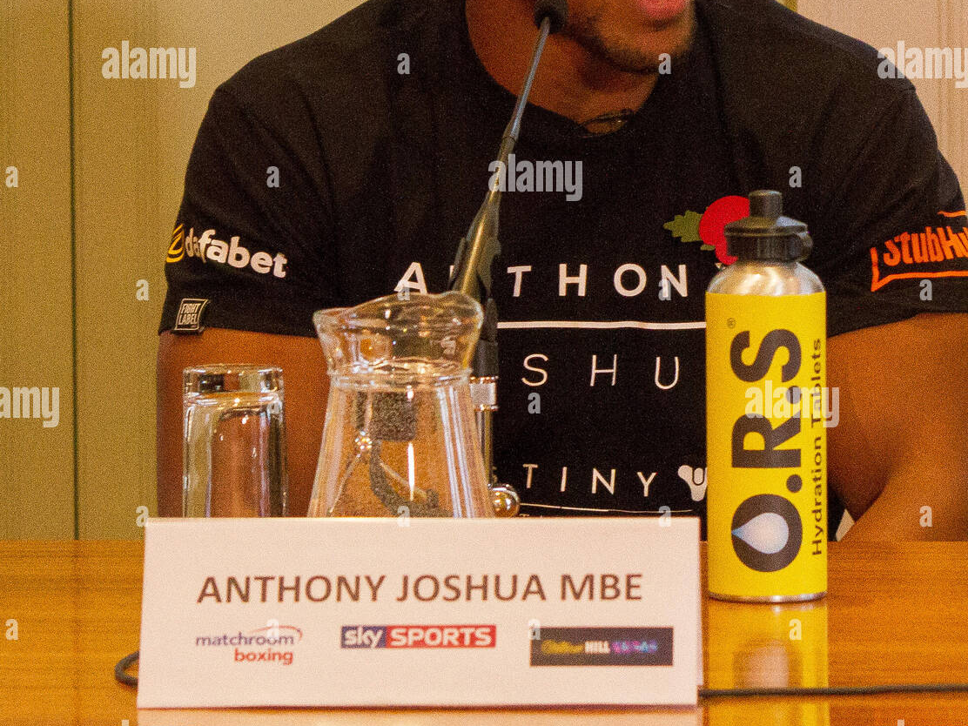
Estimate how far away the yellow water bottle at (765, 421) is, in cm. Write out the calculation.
Edge pixels: (763, 189), (768, 602)
True size ≈ 24.2 cm
Size in pixels = √((768 − 763)² + (602 − 189)²) = 413 px
Focal length ≈ 4480 px
Distance from the camera = focal length × true size ÷ size in pixels = 4480 × 24.2 ÷ 413 = 262.5 cm
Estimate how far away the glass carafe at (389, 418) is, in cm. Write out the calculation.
Edge pixels: (407, 293), (407, 518)
True size ≈ 12.8 cm
Size in pixels = 518 − 293 = 225 px
Distance from the camera = focal length × true size ÷ size in pixels = 4480 × 12.8 ÷ 225 = 254.9 cm
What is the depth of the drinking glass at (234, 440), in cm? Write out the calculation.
Edge pixels: (232, 364), (232, 517)
True size ≈ 9.0 cm
Size in pixels = 517 − 364 = 153 px
Distance from the camera = focal length × true size ÷ size in pixels = 4480 × 9.0 ÷ 153 = 263.5 cm
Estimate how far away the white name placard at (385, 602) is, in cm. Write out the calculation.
Edge pixels: (140, 612), (701, 612)
True size ≈ 30.8 cm
Size in pixels = 701 − 140 = 561 px
Distance from the camera = focal length × true size ÷ size in pixels = 4480 × 30.8 ÷ 561 = 246.0 cm
